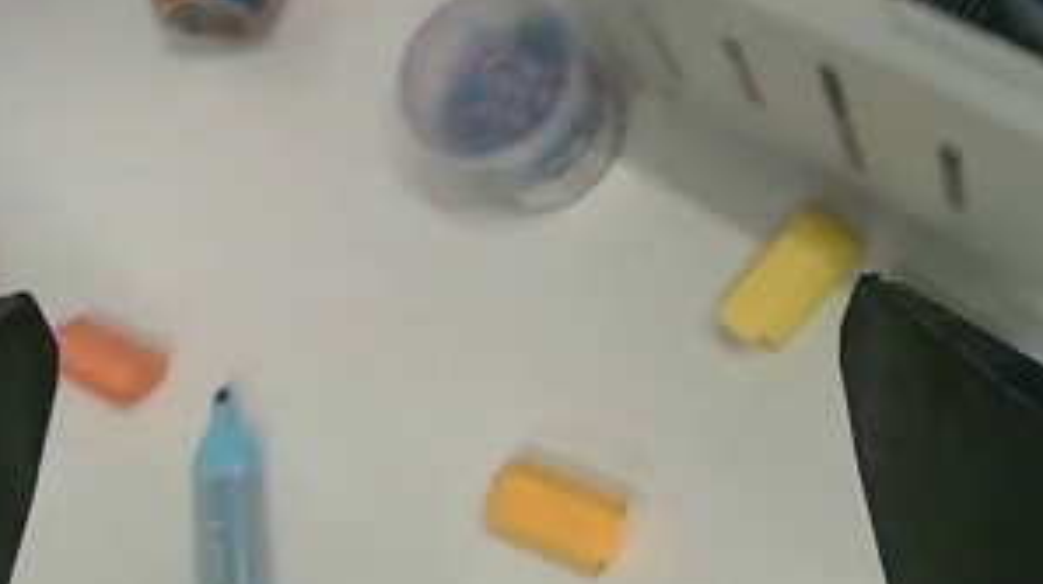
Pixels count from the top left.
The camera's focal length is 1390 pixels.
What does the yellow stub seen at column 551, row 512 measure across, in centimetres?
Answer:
2.5cm
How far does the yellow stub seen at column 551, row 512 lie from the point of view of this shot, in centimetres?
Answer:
41.0cm
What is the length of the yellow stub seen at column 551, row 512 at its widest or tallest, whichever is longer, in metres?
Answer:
0.041m
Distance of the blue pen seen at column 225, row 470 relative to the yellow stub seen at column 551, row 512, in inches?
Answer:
4.5in
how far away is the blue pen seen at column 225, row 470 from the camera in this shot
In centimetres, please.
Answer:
45.7cm
